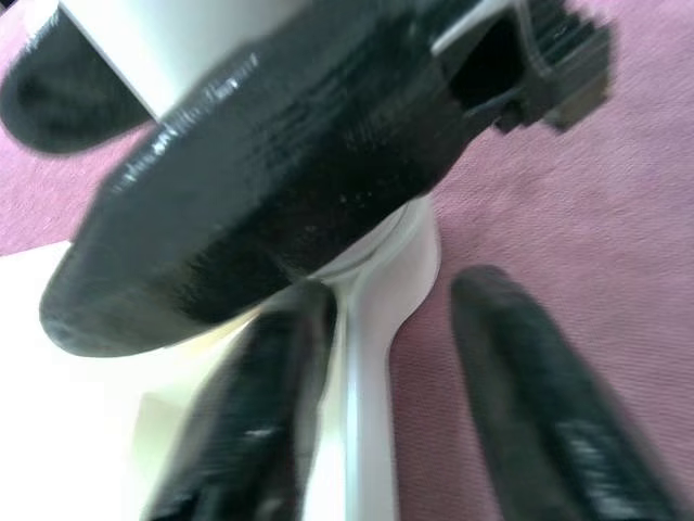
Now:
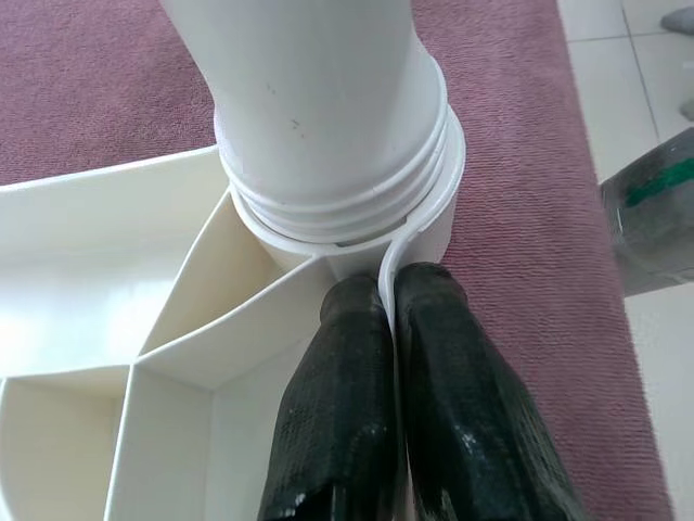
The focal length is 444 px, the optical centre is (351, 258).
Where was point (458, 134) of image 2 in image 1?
moved
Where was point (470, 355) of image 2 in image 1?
on the gripper
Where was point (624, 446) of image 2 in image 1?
out of view
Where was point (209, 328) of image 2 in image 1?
out of view
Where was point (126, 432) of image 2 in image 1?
out of view
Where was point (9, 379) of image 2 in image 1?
out of view
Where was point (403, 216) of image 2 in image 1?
moved
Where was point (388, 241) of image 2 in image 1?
moved
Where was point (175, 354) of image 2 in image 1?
out of view
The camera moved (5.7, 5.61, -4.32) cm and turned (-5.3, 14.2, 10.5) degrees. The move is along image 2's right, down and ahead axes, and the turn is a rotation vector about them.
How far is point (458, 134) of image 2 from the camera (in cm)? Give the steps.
Same point in image 1: it moved, so can't triangulate
Depth by eye: about 9.9 cm
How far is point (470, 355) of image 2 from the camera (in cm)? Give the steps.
Same point in image 1: it moves with the camera, so can't triangulate
Depth by eye: about 6.2 cm
